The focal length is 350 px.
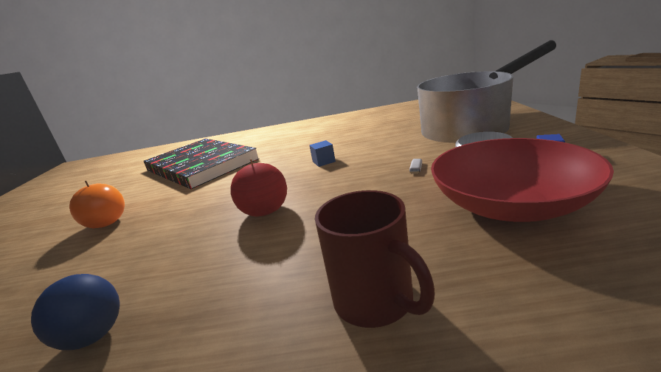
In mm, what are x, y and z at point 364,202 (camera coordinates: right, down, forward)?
(32, 15, 322)

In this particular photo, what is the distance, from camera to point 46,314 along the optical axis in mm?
293

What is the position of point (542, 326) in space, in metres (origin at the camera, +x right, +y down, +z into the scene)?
(0.161, 0.107, 0.266)

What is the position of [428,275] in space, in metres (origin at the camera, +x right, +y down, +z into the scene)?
(0.068, 0.062, 0.243)

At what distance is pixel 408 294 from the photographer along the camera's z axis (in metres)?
0.297

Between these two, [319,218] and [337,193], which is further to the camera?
[337,193]

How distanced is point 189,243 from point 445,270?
33.2 centimetres

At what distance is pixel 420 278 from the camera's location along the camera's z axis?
0.799ft

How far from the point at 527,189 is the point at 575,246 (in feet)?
0.389

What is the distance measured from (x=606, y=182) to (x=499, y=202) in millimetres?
104

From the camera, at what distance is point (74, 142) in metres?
2.376

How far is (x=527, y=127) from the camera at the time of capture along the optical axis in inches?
25.67

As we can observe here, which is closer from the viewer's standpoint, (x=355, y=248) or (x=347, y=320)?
(x=355, y=248)

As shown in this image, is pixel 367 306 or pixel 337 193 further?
pixel 337 193

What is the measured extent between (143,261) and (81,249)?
13.6 centimetres

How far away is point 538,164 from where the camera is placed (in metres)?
0.460

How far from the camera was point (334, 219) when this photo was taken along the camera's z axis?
319 mm

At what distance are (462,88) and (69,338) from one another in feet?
2.480

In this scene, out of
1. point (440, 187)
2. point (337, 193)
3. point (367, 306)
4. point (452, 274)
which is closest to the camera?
point (367, 306)

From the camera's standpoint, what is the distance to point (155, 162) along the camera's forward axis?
778mm

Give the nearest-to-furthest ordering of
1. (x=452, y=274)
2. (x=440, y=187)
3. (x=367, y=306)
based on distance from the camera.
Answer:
(x=367, y=306)
(x=452, y=274)
(x=440, y=187)

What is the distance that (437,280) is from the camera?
1.078ft

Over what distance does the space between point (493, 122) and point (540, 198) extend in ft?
0.794
